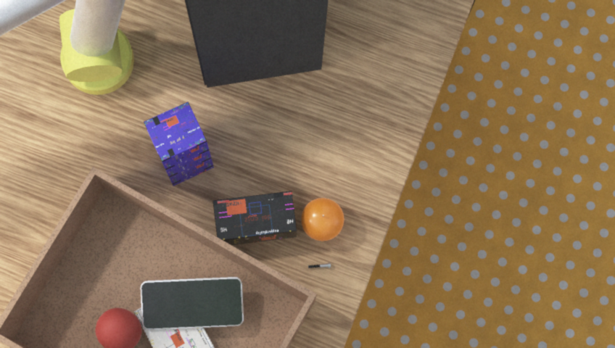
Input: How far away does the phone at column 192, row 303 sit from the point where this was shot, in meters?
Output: approx. 2.05 m
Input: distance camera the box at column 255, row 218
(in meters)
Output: approx. 2.05 m
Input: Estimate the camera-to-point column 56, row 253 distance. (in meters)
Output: approx. 2.05 m
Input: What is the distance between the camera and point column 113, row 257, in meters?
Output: approx. 2.10 m
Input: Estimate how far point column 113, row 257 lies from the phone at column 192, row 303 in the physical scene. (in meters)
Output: approx. 0.16 m
